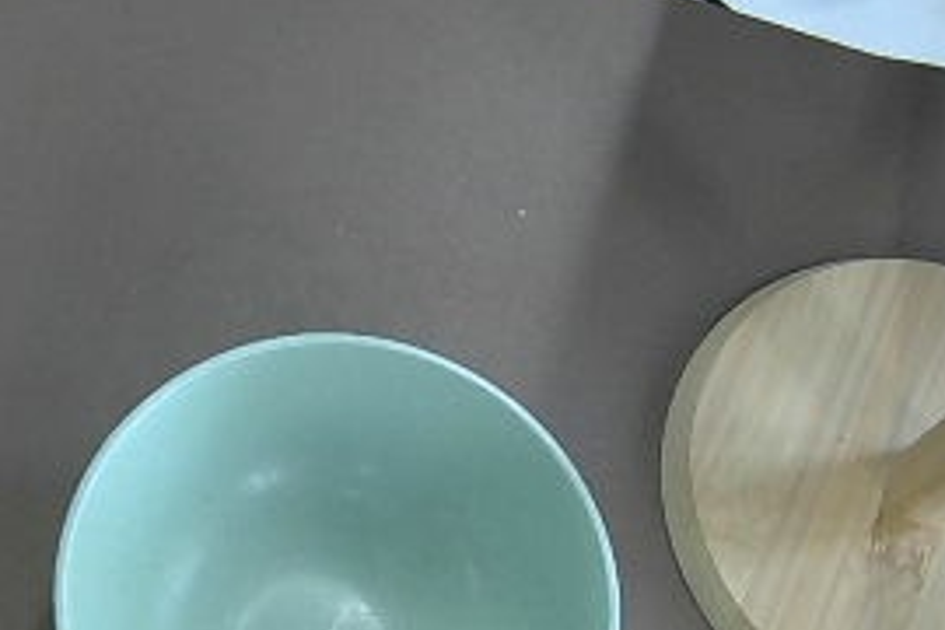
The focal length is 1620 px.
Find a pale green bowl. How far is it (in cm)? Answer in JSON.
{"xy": [341, 572], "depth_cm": 42.8}
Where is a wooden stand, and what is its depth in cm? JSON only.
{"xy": [908, 463], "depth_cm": 44.7}
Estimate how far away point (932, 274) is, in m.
0.49
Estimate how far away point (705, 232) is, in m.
0.49
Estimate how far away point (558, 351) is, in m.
0.47
